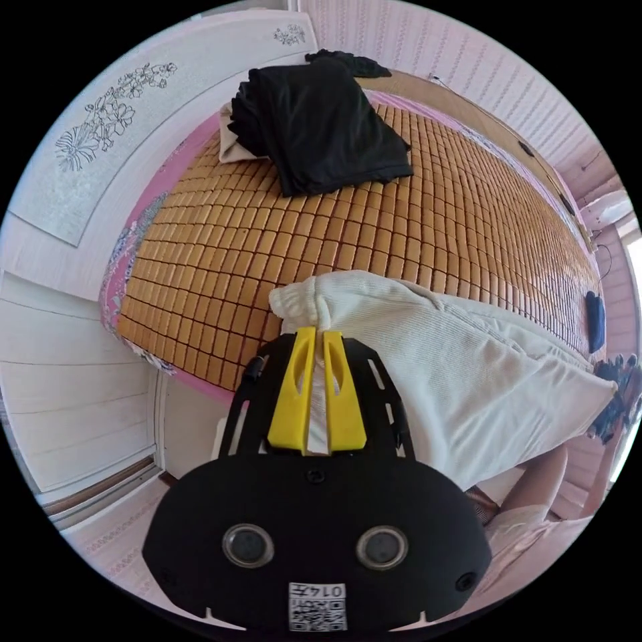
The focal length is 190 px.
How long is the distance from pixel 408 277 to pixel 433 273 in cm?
4.9

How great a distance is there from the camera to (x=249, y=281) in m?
0.278

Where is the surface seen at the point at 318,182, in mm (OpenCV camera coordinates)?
(-7, -242, 260)

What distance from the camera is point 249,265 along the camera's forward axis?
0.282 metres

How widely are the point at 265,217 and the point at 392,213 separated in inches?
8.87

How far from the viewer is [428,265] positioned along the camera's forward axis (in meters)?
0.279

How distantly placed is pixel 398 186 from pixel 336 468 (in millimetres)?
440

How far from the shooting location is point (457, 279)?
277 mm

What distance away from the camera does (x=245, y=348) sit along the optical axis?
270 mm

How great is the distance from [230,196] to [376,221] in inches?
11.26

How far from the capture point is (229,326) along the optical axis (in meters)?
0.273

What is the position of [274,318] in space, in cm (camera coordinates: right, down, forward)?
(-7.1, -1.4, 27.3)

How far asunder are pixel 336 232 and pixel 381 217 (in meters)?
0.089

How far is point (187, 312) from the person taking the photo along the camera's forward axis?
0.905 feet

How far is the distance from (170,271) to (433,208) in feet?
1.742

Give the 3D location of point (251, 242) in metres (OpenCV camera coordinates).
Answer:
(-0.120, -0.143, 0.284)

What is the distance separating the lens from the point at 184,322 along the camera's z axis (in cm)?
27.5

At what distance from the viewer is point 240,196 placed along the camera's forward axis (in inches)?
11.59
